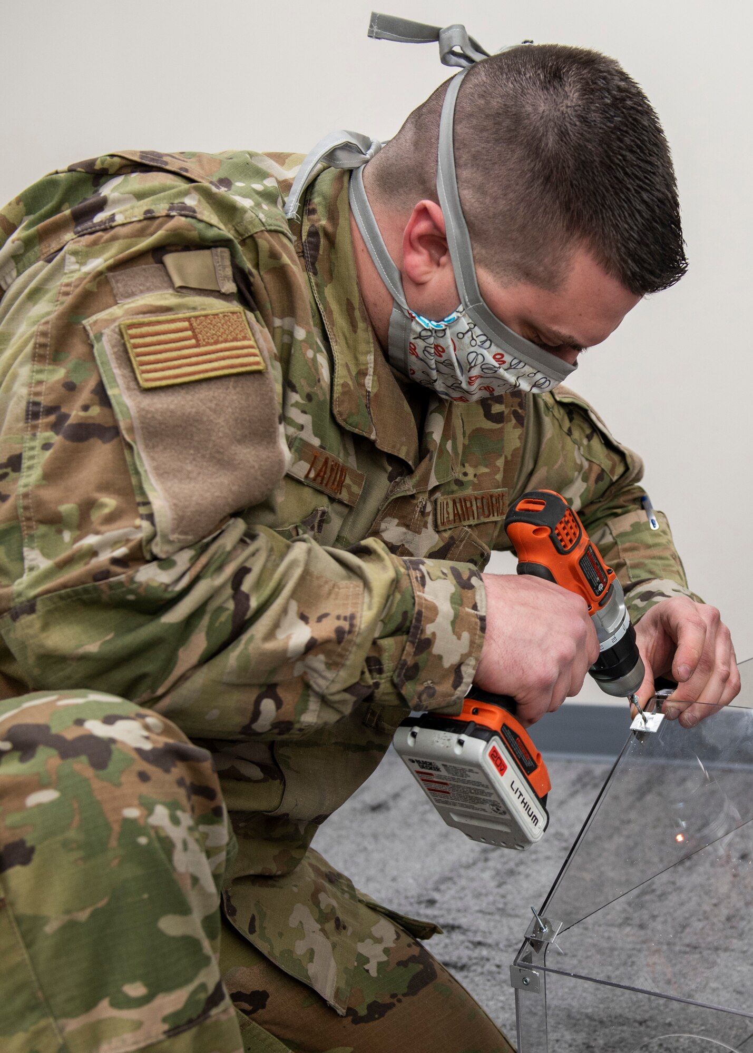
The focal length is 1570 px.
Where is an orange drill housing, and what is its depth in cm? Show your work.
Pixel: (558, 546)
Edge pixels: (518, 500), (605, 601)
Span in the image = sqrt((605 - 518)^2 + (601 - 500)^2) = 133 px
True span: about 9.1 cm
Distance = focal length * true span / span in the image = 1570 * 9.1 / 133 = 107.4 cm
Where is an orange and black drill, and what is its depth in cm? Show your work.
Pixel: (486, 723)
Edge pixels: (464, 831), (584, 530)
Span in the image = sqrt((584 - 464)^2 + (831 - 530)^2) = 324 px
True span: about 21.4 cm
Distance = focal length * true span / span in the image = 1570 * 21.4 / 324 = 103.7 cm
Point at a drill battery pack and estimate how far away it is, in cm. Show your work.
Pixel: (480, 771)
Edge pixels: (425, 714), (541, 834)
Span in the image = sqrt((541 - 425)^2 + (834 - 714)^2) = 167 px
True span: about 10.8 cm
Distance = focal length * true span / span in the image = 1570 * 10.8 / 167 = 101.5 cm
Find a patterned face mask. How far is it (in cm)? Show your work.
Pixel: (475, 324)
Edge pixels: (377, 15), (481, 397)
Span in the image = sqrt((481 - 377)^2 + (397 - 15)^2) = 396 px
True span: about 28.3 cm
Distance = focal length * true span / span in the image = 1570 * 28.3 / 396 = 112.2 cm
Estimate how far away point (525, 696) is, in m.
1.005
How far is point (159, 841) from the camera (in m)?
0.825
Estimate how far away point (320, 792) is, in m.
1.125
